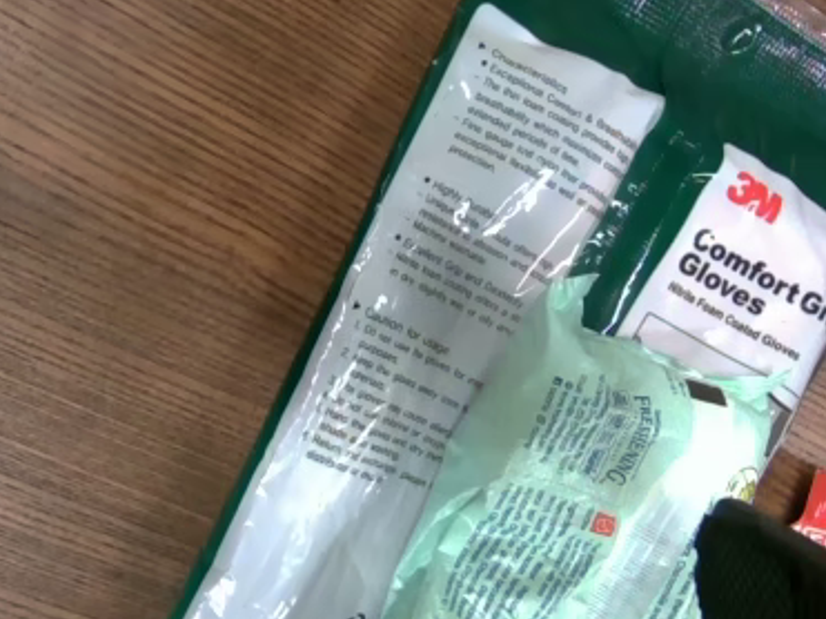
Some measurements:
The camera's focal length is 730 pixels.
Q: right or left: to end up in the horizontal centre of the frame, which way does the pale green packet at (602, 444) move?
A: left
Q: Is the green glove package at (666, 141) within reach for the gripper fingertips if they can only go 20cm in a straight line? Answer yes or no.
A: Yes
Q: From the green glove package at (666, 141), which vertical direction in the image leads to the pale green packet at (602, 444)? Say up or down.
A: down
